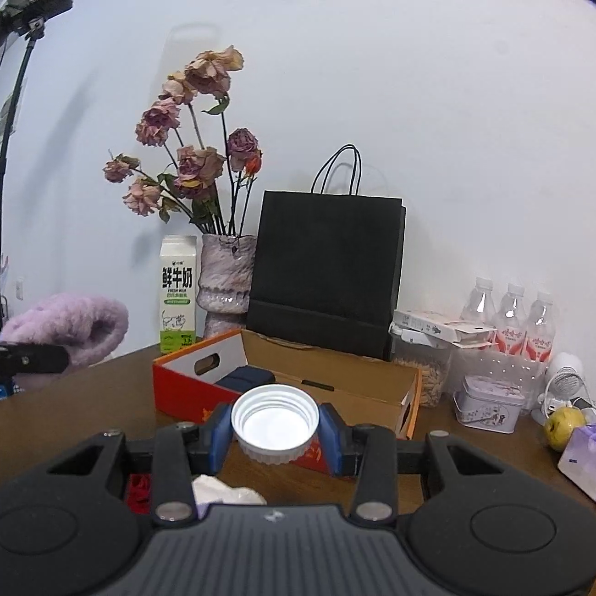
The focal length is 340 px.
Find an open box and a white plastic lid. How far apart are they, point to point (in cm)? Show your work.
Open box: pixel (334, 374), depth ≈ 56.1 cm
White plastic lid: pixel (275, 422), depth ≈ 13.5 cm
Difference across the image ≈ 10.4 cm
Depth difference = 56.1 - 13.5 = 42.6 cm
Total distance = √(difference across the image² + depth difference²) = √(10.4² + 42.6²) = 43.9 cm
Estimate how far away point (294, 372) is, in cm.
59.5
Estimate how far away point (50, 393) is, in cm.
44.3
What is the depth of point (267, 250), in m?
0.59
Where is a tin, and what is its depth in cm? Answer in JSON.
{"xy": [488, 404], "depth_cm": 44.3}
